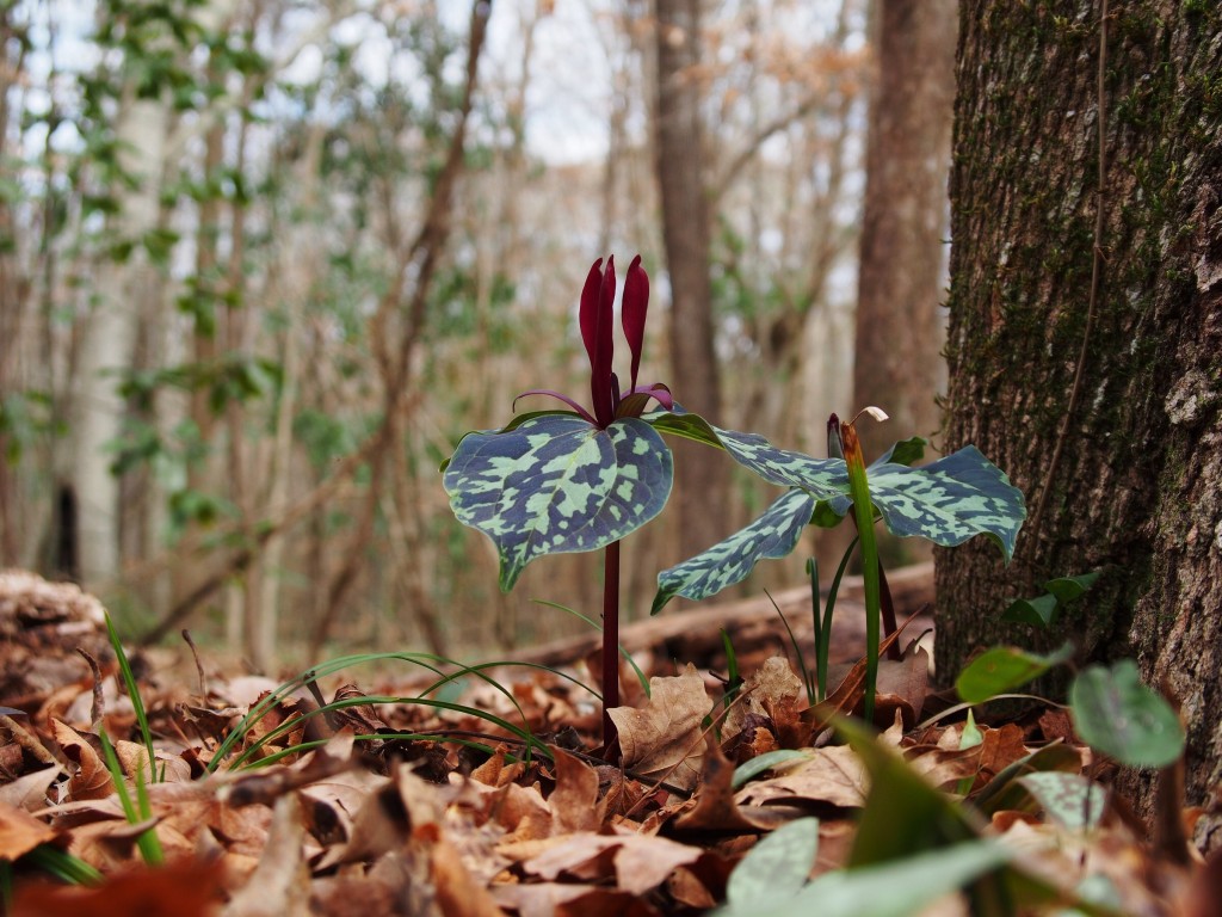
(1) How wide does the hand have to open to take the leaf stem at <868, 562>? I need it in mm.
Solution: 7 mm
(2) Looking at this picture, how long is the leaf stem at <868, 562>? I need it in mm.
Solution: 149 mm
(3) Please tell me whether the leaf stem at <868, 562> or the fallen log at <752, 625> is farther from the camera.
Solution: the fallen log
